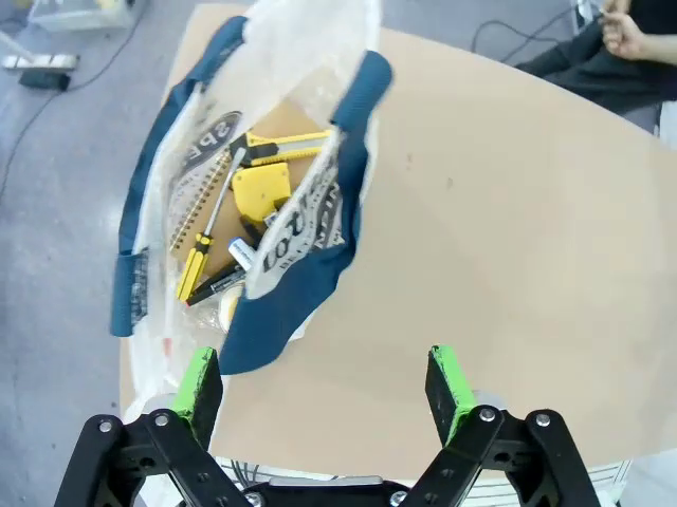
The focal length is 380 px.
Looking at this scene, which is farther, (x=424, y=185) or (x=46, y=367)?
(x=46, y=367)

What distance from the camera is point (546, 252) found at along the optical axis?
0.452m

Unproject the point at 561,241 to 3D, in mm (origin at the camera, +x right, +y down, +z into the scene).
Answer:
(298, -23, 452)

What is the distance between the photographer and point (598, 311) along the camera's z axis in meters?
0.459

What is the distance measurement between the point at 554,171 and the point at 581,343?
0.245 m

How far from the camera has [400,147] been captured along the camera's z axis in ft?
1.451

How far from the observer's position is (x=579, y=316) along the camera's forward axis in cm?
45.8

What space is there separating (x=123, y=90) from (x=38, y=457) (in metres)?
1.804

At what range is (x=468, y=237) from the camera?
1.475ft

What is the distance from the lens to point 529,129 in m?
0.444

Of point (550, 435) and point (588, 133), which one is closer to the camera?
point (550, 435)

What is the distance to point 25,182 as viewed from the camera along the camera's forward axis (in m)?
1.245

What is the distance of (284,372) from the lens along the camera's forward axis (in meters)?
0.454

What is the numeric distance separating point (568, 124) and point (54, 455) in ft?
7.324

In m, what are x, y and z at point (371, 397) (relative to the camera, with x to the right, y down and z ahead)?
(0.042, 0.174, 0.458)

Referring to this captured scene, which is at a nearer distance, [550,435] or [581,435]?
[550,435]

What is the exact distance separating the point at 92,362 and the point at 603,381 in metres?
1.662
